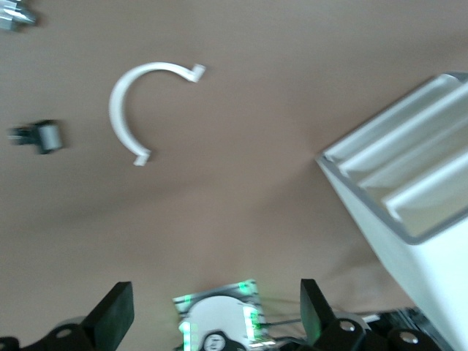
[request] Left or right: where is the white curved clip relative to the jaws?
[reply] Left.
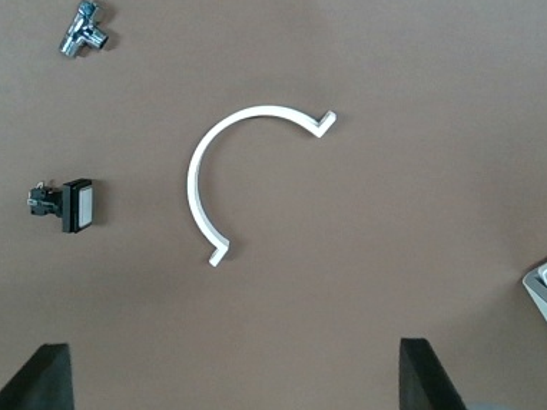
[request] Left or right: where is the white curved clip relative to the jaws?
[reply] Right.
